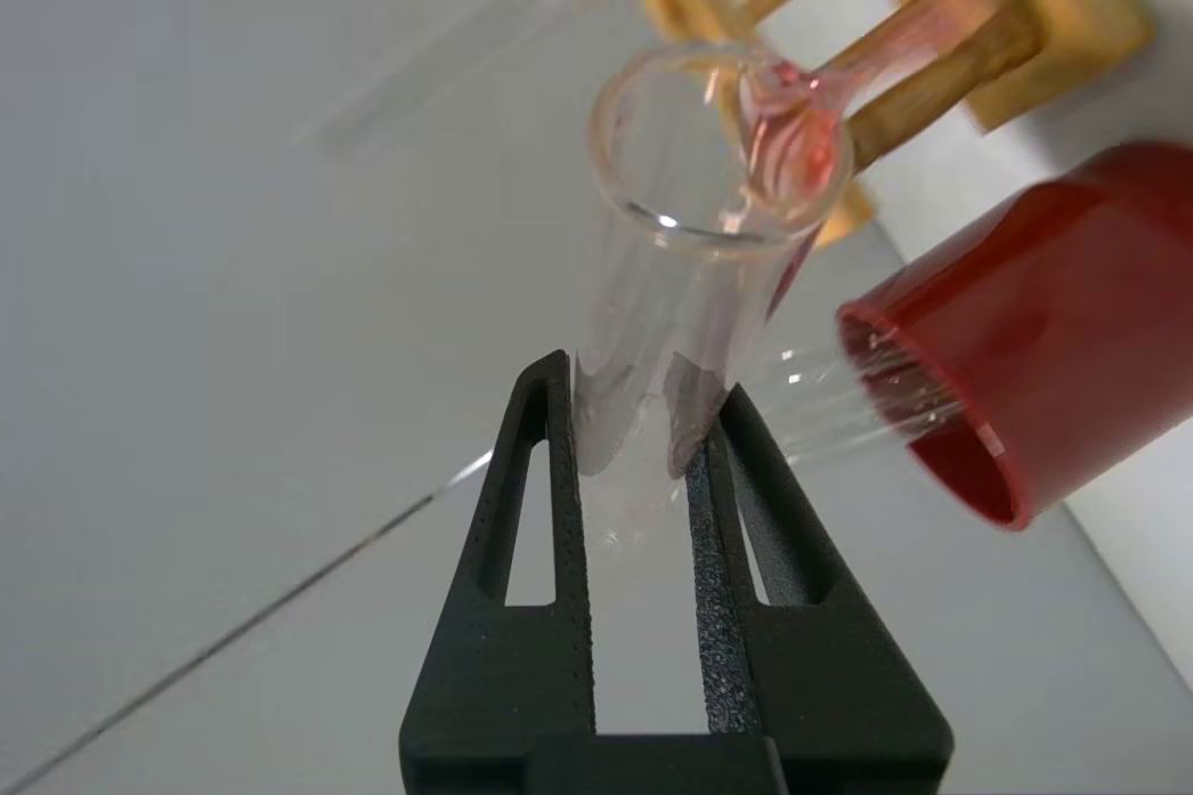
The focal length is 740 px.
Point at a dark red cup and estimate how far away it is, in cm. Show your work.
Location: (1052, 307)
Edge pixels: (1010, 199), (1165, 432)
Apparent span = sqrt((1165 - 1010)^2 + (432 - 199)^2) = 280 px
Physical span ≈ 7.3 cm
Depth = focal length * physical span / apparent span = 740 * 7.3 / 280 = 19.3 cm
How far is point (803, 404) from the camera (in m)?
0.41
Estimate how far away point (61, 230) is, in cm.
42.7
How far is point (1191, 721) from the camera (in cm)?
41.9
